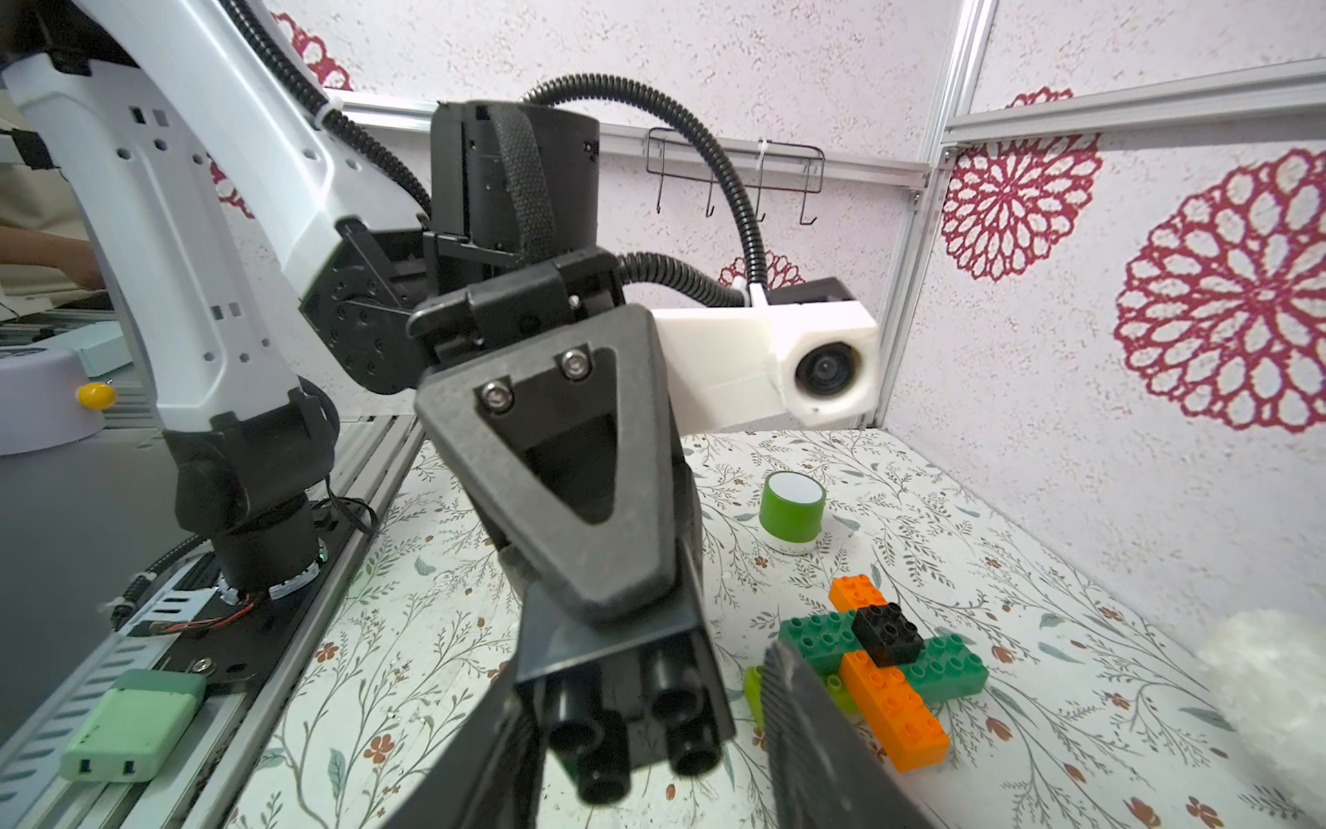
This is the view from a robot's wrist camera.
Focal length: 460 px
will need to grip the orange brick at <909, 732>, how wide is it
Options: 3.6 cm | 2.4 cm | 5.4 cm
3.6 cm
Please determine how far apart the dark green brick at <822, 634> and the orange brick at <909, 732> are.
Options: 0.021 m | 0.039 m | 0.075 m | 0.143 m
0.075 m
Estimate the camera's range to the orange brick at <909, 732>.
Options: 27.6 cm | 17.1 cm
27.6 cm
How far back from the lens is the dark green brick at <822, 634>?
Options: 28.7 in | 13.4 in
13.4 in
